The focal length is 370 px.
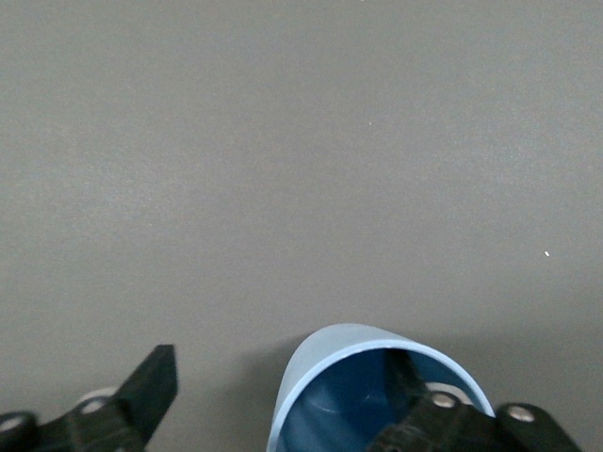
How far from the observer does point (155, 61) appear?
0.23 meters

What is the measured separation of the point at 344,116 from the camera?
24.0 centimetres

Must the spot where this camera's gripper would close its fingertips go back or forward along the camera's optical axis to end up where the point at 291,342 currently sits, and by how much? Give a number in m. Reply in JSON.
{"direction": "forward", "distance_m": 0.058}

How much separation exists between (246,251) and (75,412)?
13.2 cm

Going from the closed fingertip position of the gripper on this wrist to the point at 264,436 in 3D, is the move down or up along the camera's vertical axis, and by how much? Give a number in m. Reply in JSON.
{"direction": "down", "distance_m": 0.061}

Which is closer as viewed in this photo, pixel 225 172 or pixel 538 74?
pixel 225 172

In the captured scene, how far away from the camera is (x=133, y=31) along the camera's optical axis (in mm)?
236

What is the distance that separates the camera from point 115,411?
10.7cm

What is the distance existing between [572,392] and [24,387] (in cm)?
33.4

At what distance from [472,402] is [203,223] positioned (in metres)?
0.18

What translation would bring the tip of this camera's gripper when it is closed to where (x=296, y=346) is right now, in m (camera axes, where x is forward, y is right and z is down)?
(0.058, 0.005, 0.009)

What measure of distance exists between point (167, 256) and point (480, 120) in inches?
8.83

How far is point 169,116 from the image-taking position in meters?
0.23

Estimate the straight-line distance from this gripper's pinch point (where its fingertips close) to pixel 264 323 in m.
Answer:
0.06

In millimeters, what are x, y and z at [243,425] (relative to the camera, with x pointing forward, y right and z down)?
(216, -36, 116)

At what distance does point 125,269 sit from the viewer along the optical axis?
0.22m

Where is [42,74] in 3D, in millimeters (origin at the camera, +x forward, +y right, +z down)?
(229, -166, -98)

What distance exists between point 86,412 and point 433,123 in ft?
0.78

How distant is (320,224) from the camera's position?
231mm

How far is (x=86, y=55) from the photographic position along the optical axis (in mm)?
232

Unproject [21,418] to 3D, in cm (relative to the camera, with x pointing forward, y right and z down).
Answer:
(10.2, -7.9, 5.3)

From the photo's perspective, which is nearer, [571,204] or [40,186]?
[40,186]

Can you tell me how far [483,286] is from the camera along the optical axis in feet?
0.77

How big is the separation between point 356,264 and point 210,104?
138 mm

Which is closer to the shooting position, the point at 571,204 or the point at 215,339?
the point at 215,339
